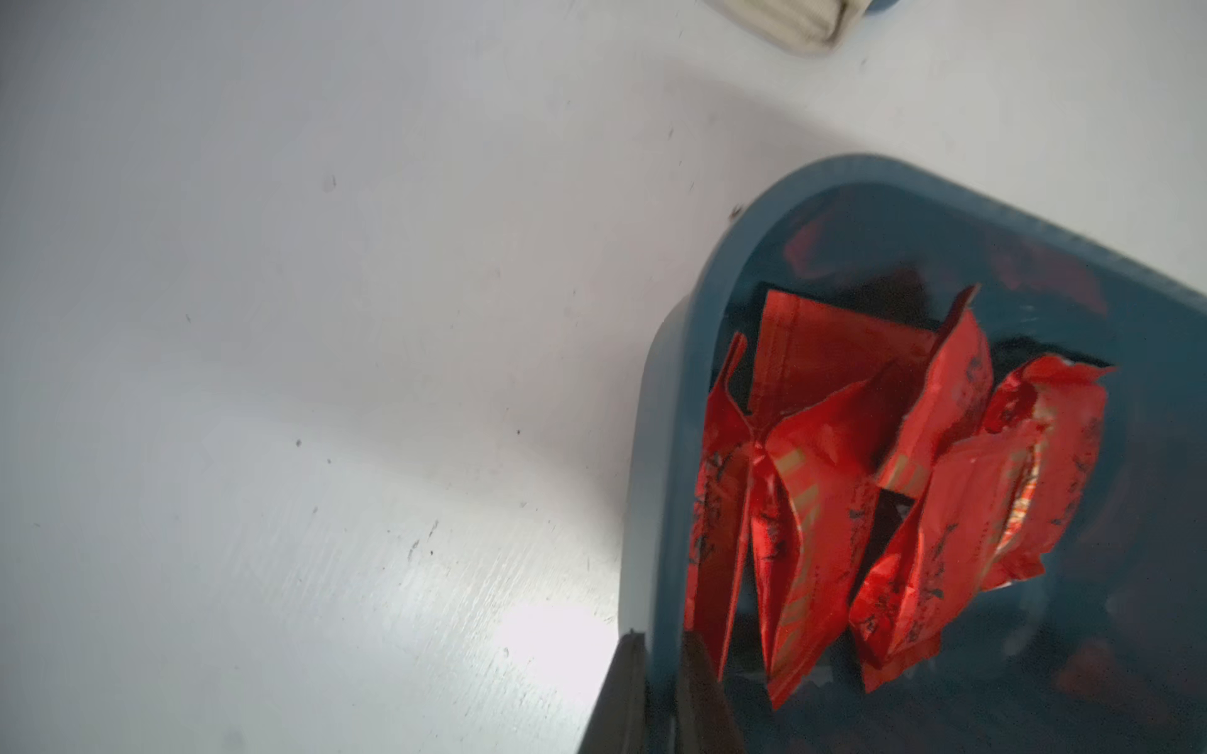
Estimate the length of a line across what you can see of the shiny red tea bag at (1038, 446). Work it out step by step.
Real span ~ 9.2 cm
Edges: (1019, 579), (1052, 355)
Apparent span = sqrt((1052 - 1019)**2 + (579 - 355)**2) = 226 px
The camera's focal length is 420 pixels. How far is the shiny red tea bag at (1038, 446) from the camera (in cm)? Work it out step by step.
Depth = focal length * real span / apparent span = 420 * 9.2 / 226 = 17.1 cm
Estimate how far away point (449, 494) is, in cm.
17.7
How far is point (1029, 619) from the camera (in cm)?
20.4
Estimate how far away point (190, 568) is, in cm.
15.9
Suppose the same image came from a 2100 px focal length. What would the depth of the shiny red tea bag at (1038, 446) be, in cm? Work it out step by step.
Depth = focal length * real span / apparent span = 2100 * 9.2 / 226 = 85.5 cm
